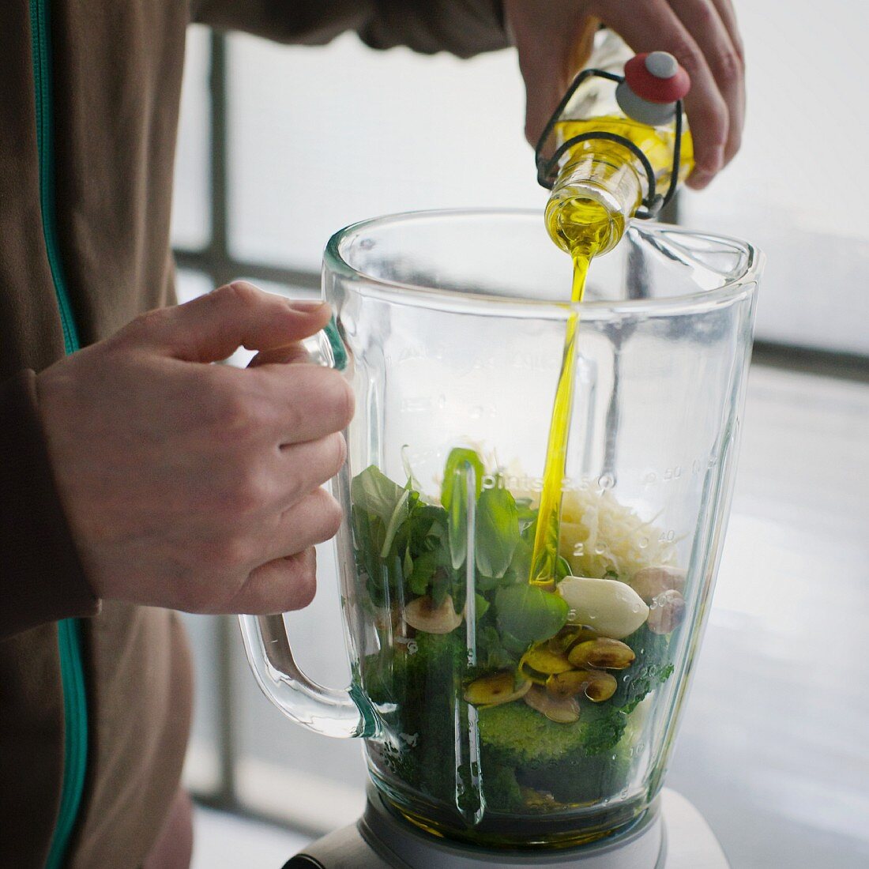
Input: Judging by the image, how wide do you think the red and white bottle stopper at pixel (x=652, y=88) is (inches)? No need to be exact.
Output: around 1 in
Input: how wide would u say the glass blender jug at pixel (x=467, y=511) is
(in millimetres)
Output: around 134 mm
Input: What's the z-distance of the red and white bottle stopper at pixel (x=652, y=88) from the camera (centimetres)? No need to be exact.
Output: around 58 cm
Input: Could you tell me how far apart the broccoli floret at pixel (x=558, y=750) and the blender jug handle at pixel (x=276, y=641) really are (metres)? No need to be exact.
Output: around 0.11 m
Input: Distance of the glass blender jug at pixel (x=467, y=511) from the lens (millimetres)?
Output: around 513 mm
